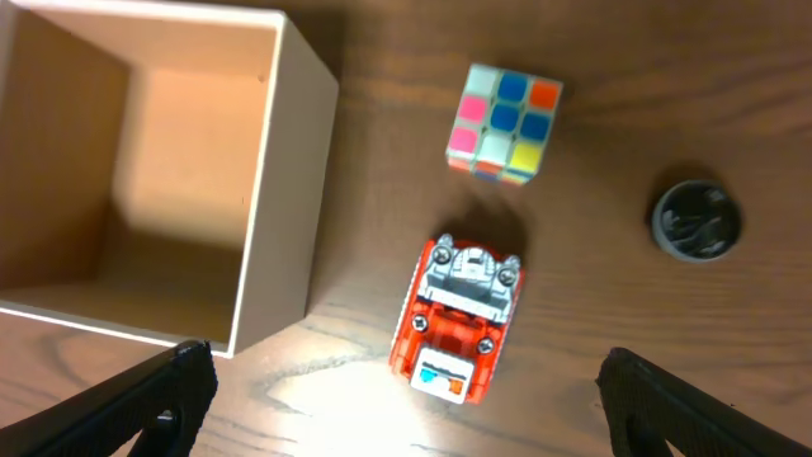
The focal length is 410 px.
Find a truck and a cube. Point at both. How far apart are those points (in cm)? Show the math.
Truck: at (459, 316), depth ≈ 23.6 cm
Cube: at (504, 123), depth ≈ 24.2 cm
Gap across the image ≈ 11.5 cm
Depth gap = 24.2 - 23.6 = 0.6 cm
Distance = sqrt(gap across the image^2 + depth gap^2) = sqrt(11.5^2 + 0.6^2) = 11.5 cm
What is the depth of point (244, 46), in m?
0.255
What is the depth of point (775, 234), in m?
0.272
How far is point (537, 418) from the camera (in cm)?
28.8
